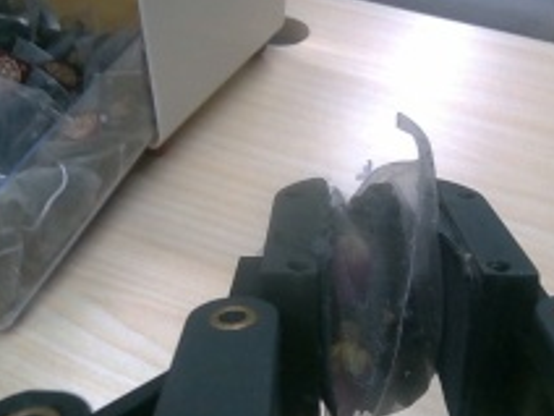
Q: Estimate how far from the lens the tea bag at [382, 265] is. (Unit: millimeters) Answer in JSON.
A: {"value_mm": 84}
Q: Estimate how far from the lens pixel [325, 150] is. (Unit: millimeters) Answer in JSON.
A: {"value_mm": 331}
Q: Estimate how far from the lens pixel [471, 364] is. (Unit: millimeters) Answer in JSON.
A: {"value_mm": 77}
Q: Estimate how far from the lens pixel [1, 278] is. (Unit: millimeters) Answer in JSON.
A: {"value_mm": 226}
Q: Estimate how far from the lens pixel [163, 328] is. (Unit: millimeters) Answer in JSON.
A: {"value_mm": 247}
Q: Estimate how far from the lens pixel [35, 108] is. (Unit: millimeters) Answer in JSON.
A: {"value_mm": 262}
